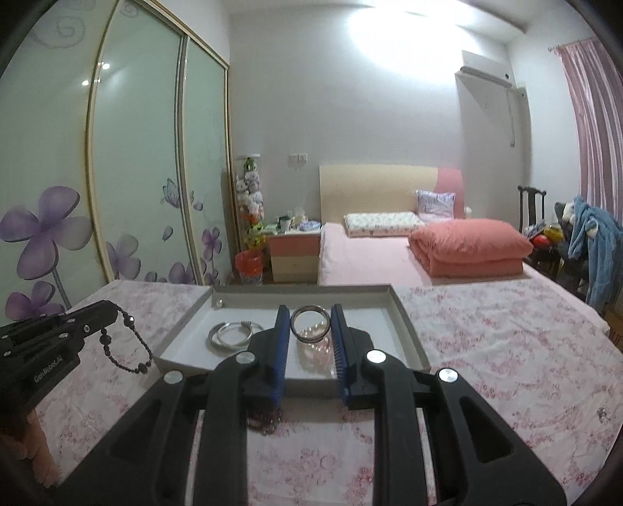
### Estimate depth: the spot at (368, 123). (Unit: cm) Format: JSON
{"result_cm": 201.4}

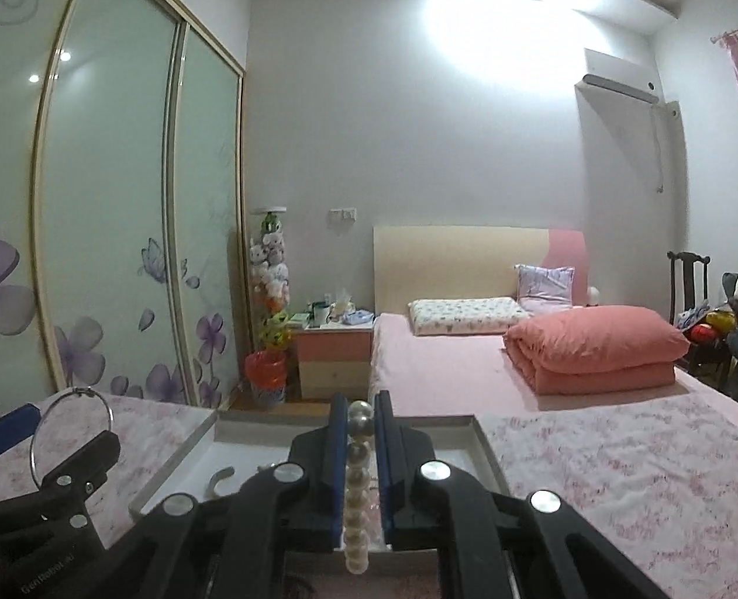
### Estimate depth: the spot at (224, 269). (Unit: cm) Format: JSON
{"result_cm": 207.5}

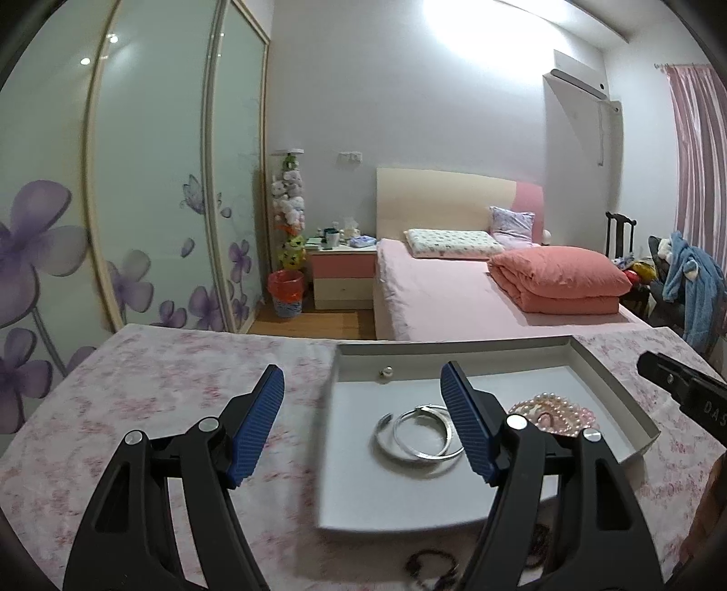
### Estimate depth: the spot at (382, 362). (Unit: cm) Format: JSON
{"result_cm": 31.0}

